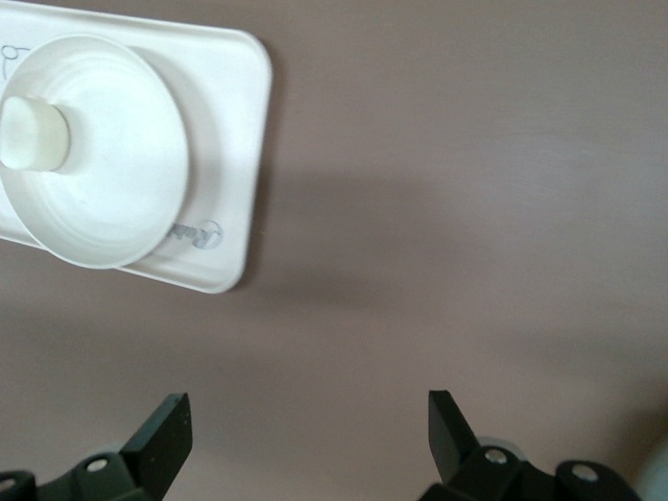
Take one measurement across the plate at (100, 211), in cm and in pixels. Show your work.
Physical size ≈ 20.3 cm
Edge pixels: (94, 36), (94, 267)
Apparent size = 267 - 36 = 231 px
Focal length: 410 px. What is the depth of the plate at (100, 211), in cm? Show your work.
Distance = focal length × physical size / apparent size = 410 × 20.3 / 231 = 36.0 cm
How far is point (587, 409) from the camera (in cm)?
31.5
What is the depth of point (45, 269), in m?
0.412
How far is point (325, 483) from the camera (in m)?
0.379
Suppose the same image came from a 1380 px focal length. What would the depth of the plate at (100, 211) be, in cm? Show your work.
Distance = focal length × physical size / apparent size = 1380 × 20.3 / 231 = 121.3 cm
